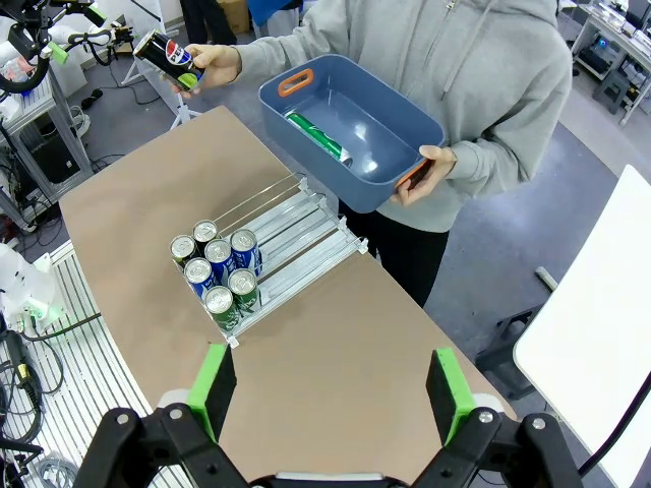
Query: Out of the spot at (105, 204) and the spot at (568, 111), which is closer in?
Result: The spot at (105, 204).
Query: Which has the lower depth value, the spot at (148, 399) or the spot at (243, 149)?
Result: The spot at (148, 399).
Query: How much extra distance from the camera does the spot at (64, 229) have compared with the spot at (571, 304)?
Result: Roughly 951 mm.
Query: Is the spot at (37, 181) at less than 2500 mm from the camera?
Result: Yes.
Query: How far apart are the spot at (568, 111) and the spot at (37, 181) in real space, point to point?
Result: Roughly 4144 mm.
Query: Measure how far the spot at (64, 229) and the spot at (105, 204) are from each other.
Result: Roughly 1293 mm.
